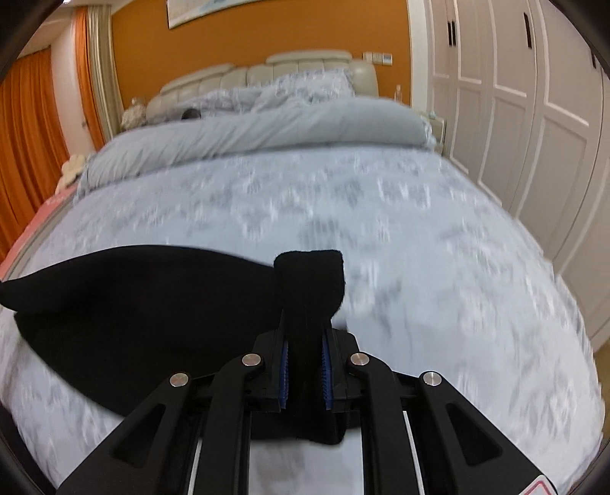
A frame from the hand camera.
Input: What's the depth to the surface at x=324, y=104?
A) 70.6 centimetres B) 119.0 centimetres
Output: A
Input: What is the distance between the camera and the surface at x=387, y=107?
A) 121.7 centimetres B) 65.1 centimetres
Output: B
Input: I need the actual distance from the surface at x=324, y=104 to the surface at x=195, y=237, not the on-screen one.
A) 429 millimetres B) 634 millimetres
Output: B
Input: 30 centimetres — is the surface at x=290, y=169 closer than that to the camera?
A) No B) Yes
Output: A
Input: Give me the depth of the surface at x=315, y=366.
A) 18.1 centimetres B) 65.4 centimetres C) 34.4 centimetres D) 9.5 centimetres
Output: D
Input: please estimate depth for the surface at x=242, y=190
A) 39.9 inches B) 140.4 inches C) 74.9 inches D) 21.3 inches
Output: D
